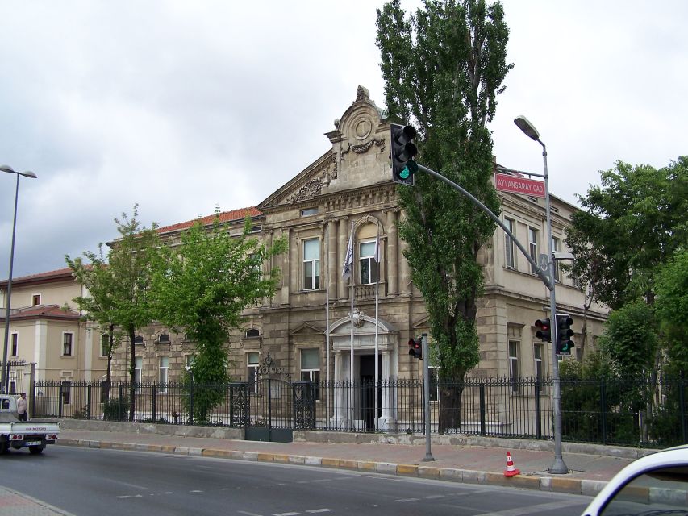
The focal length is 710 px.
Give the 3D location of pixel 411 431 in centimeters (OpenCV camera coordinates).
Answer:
(216, 554, 2267)

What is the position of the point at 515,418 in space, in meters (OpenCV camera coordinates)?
(6.11, 5.72, 25.30)

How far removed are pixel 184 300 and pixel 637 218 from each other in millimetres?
17891

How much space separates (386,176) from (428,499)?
64.4 ft

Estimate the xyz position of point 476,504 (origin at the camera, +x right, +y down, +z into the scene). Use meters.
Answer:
(2.29, 4.27, 12.33)

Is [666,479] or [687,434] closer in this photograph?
[666,479]

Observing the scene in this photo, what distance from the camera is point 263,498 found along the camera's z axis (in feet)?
42.0

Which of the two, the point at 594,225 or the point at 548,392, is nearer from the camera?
the point at 548,392

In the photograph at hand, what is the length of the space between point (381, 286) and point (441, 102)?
31.9ft

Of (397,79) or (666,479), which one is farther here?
(397,79)

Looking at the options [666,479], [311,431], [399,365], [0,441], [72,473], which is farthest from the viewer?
[399,365]

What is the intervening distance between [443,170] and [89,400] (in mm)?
19132

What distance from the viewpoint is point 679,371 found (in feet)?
60.4

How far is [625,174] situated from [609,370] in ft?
38.7

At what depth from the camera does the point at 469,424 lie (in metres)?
23.3

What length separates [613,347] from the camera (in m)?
20.1

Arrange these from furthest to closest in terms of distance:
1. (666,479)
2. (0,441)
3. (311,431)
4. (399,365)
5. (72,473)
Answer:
1. (399,365)
2. (311,431)
3. (0,441)
4. (72,473)
5. (666,479)

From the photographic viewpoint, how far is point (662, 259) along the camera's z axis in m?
27.9

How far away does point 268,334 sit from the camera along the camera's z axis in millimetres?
34094

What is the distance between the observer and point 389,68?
2481cm

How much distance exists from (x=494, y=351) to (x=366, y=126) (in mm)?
11466

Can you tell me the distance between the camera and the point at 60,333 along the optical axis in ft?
163

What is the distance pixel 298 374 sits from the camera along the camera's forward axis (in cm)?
3309
